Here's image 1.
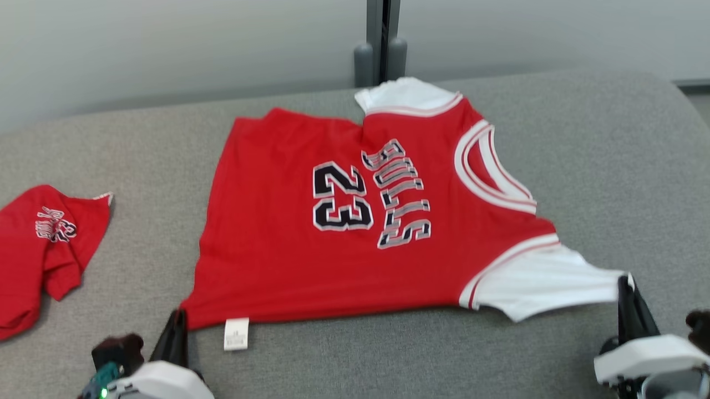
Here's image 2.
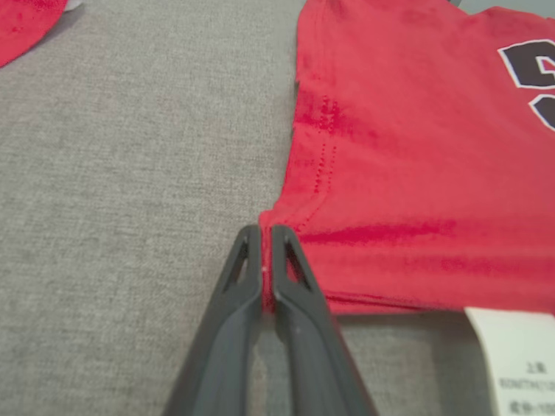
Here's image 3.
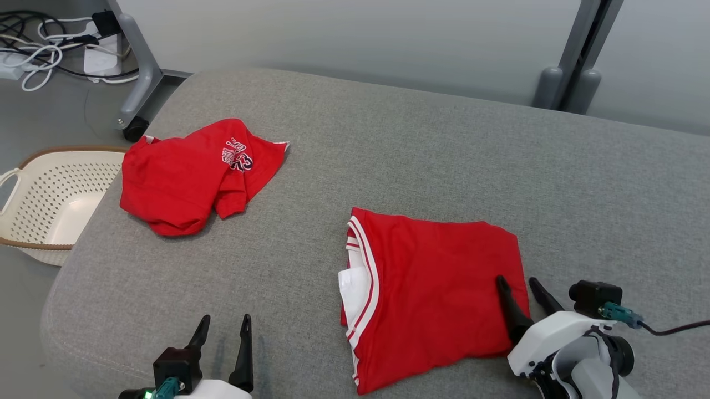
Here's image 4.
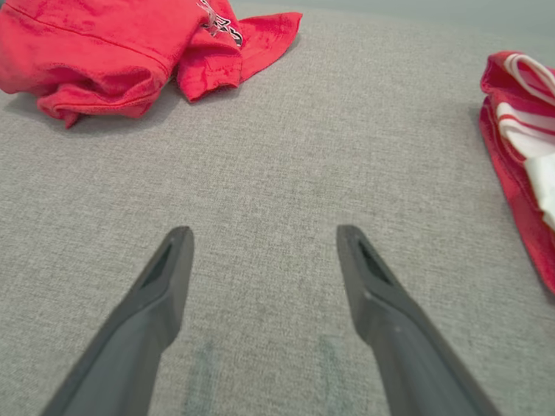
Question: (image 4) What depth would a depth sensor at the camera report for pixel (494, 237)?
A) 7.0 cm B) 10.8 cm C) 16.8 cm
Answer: C)

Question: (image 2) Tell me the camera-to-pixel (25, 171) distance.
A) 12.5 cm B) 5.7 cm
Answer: A)

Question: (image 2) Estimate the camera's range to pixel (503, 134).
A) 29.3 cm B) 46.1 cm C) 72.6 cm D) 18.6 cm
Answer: D)

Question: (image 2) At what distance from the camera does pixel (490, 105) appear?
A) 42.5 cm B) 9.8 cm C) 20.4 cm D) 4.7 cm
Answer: C)

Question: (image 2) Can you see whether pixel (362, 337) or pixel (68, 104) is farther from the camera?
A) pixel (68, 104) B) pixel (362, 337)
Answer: A)

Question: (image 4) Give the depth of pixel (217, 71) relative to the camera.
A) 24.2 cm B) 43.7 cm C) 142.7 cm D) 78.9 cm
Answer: A)

